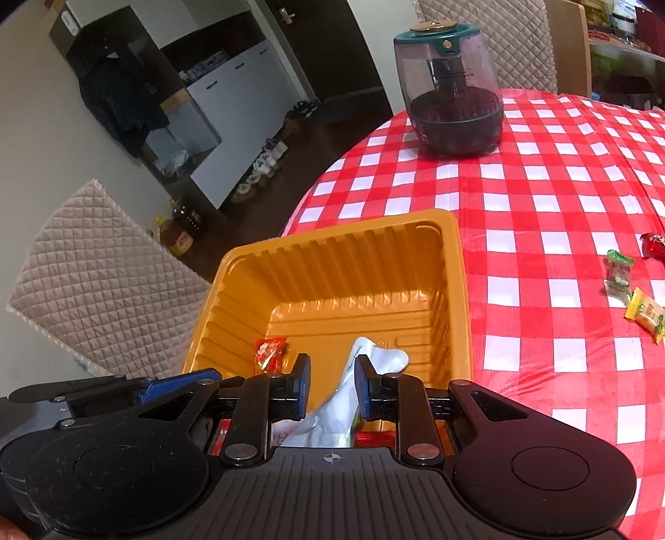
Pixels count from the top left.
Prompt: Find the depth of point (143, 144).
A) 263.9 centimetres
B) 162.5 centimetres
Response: B

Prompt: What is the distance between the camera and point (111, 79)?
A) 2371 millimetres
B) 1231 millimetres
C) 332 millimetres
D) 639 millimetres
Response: B

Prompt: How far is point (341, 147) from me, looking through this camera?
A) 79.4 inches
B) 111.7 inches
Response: A

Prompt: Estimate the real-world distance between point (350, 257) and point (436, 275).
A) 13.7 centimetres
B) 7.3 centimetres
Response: B

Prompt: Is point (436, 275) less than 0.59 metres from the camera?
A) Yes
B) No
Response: A

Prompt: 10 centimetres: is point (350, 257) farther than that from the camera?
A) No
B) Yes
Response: B

